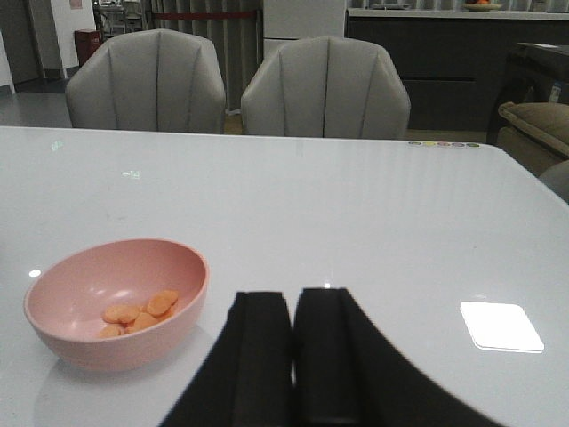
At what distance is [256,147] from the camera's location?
2.739ft

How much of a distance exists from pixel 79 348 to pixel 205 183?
0.404m

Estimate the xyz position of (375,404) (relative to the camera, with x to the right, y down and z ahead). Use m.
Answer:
(0.016, 0.034, 0.074)

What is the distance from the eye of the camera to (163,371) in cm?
33.5

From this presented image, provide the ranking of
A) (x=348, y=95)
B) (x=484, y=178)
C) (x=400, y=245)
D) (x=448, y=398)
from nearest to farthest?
1. (x=448, y=398)
2. (x=400, y=245)
3. (x=484, y=178)
4. (x=348, y=95)

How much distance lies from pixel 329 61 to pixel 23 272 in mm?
1019

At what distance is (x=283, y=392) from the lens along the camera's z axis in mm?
83

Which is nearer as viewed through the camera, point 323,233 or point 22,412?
point 22,412

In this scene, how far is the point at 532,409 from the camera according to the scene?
30.8cm

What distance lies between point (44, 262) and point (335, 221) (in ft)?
1.109

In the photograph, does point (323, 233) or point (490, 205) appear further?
point (490, 205)

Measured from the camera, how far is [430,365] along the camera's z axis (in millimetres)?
346

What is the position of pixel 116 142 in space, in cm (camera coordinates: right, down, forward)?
(-32.0, -11.6, 84.8)

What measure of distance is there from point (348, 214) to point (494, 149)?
41.8 cm

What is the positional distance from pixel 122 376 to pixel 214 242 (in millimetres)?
205

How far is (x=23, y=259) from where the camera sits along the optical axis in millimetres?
477

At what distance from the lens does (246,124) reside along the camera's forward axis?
3.970 feet

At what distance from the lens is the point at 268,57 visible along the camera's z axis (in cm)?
124.6

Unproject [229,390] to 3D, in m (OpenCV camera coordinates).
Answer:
(-0.010, 0.034, 0.081)

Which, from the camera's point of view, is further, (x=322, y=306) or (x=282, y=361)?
(x=322, y=306)

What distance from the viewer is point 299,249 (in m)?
0.501

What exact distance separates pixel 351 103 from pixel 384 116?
11.2 centimetres

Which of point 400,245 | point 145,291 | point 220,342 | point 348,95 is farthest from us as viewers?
point 348,95
